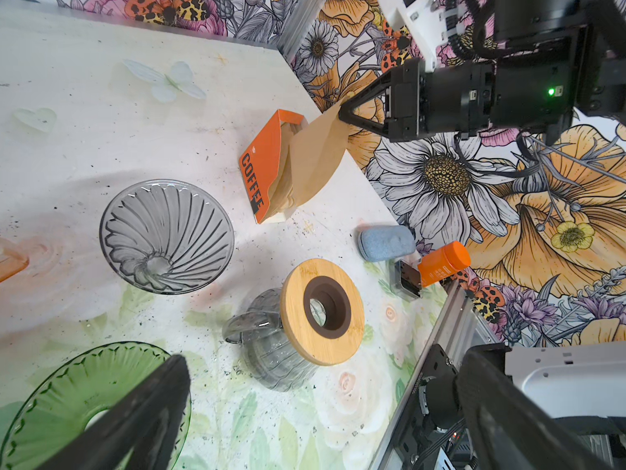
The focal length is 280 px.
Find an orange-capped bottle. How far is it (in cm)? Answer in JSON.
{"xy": [447, 260], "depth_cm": 52.9}
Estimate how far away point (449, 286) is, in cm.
66.1
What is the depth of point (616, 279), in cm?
51.5
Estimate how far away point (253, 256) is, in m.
0.39
